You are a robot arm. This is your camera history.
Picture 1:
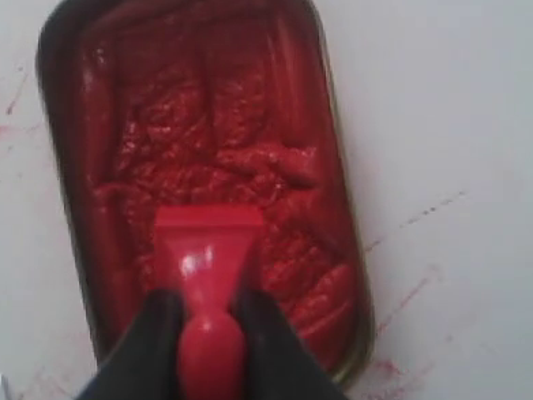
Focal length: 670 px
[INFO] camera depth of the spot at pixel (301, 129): 205 millimetres
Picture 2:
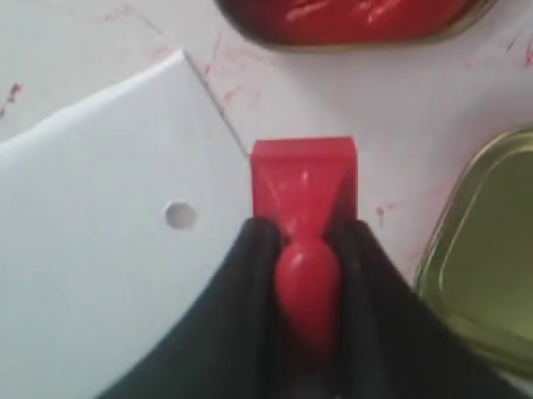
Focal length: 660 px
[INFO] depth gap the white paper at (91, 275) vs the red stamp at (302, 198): 112 millimetres
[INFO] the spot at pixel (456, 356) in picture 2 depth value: 81 millimetres
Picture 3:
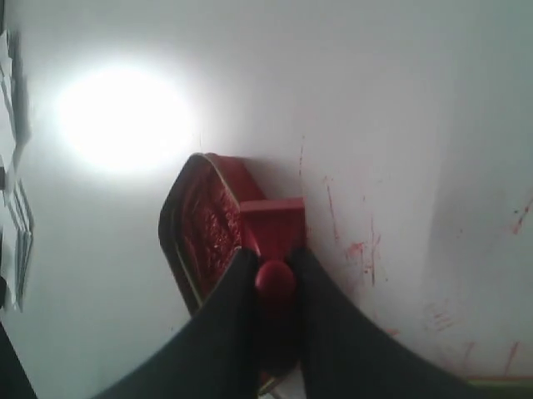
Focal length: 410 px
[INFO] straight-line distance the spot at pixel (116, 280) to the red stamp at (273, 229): 296 millimetres
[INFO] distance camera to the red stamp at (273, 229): 115 millimetres
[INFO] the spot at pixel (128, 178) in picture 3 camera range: 357 millimetres
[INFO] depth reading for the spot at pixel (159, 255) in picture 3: 312 millimetres
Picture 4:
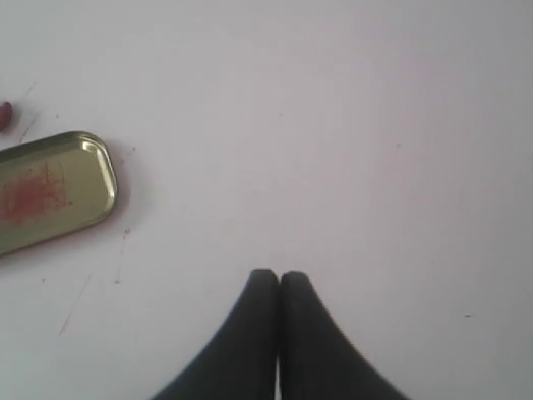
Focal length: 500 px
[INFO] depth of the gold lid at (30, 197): 399 millimetres
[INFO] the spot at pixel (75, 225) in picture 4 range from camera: 388 millimetres
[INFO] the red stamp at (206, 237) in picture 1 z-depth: 119 millimetres
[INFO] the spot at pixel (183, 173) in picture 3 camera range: 277 millimetres
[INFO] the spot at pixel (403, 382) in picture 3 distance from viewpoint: 63 millimetres
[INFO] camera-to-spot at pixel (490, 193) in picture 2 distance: 209 millimetres
